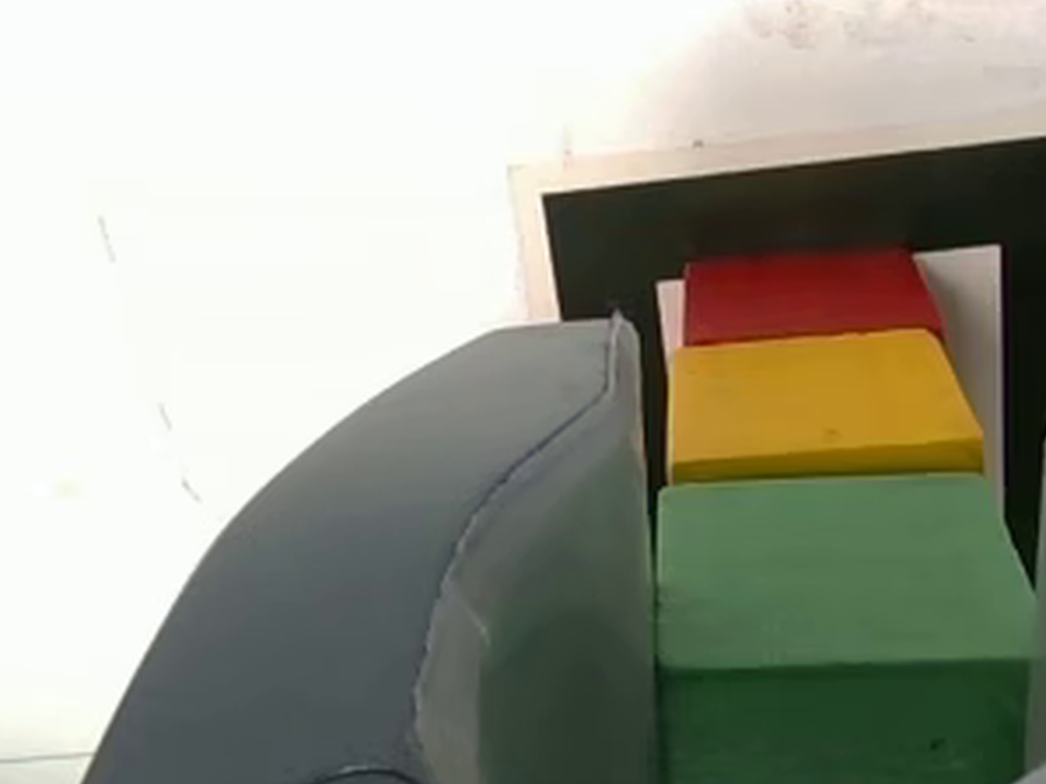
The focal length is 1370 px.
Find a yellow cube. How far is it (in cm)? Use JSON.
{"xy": [900, 397], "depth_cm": 18.2}
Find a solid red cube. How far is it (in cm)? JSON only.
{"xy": [760, 299], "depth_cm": 22.2}
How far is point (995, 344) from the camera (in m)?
0.25
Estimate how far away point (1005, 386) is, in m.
0.25
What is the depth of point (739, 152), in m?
0.23
